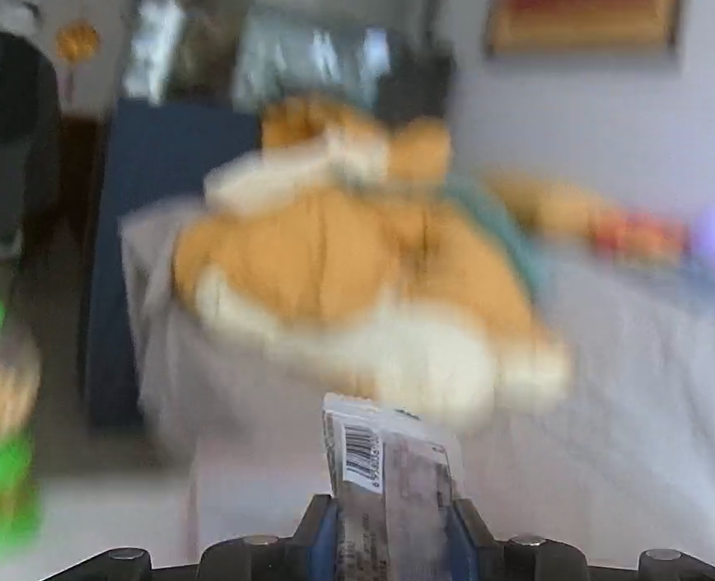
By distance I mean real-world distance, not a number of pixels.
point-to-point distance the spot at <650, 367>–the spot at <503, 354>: 10.2 inches
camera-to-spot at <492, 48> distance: 69.3 inches
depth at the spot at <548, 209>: 47.8 inches
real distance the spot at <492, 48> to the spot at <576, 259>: 35.6 inches
